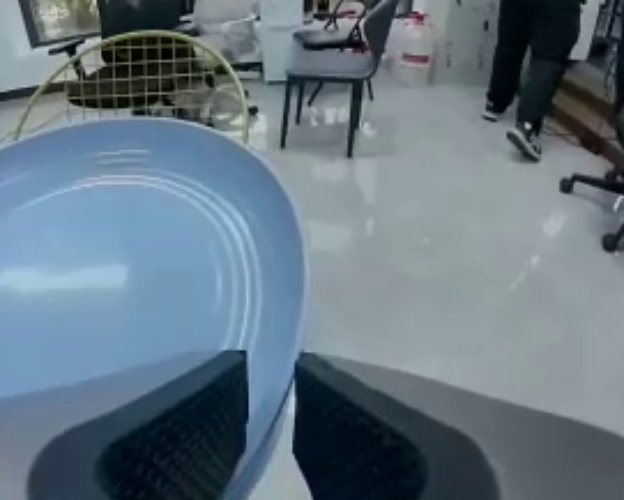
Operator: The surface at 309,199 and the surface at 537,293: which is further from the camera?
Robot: the surface at 309,199
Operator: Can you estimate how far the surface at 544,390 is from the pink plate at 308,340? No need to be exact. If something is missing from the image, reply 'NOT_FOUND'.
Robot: NOT_FOUND
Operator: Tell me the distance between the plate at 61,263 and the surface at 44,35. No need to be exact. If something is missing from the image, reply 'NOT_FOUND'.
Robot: 3.6 m
